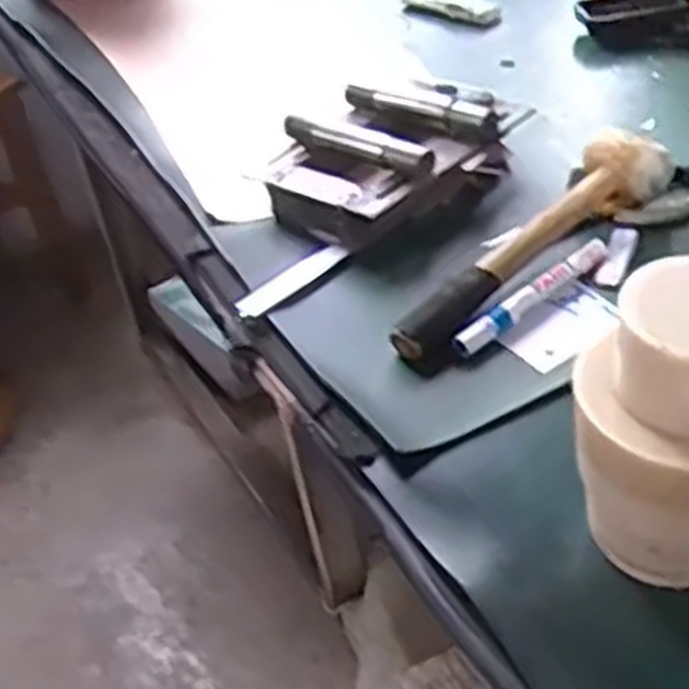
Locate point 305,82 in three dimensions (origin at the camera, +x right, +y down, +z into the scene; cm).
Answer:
(-4.7, -33.5, 136.3)

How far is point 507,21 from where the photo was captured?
3.546 feet

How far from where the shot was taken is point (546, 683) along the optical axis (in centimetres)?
49.0

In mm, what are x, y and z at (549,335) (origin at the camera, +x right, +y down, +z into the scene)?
(136, -6, 682)

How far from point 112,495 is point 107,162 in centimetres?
86.3

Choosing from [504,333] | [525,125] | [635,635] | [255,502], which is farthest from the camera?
[255,502]

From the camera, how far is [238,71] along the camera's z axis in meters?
1.338

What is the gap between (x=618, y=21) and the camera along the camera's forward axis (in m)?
1.014

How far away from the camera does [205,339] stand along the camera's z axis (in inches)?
72.62

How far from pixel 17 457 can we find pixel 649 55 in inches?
49.09

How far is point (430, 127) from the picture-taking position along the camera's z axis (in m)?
0.843

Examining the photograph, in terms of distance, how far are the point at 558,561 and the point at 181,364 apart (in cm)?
142.5

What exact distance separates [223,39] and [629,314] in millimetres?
938

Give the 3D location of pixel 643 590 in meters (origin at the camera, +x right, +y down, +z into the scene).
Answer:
(0.155, 0.128, 0.526)

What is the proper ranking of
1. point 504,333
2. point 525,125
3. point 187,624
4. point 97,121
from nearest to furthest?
point 504,333, point 525,125, point 97,121, point 187,624

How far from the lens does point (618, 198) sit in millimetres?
774

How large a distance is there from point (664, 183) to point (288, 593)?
3.109 ft

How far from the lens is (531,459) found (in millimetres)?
607

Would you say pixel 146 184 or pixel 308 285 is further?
pixel 146 184

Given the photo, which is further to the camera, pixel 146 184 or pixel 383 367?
pixel 146 184

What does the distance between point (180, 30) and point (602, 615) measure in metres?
0.963

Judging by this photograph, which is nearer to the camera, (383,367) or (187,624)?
(383,367)

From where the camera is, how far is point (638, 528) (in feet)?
1.658
